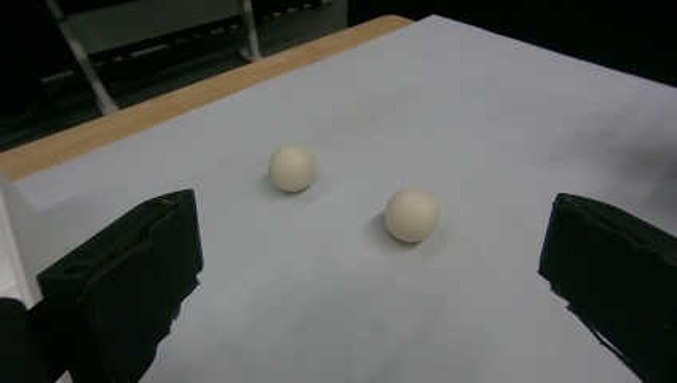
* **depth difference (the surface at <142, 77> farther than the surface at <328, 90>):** 135.7 centimetres.
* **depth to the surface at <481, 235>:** 27.2 centimetres.
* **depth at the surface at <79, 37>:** 136.2 centimetres.
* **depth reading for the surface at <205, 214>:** 28.7 centimetres.
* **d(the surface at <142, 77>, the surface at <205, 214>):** 185.7 centimetres.
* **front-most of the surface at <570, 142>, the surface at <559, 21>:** The surface at <570, 142>.
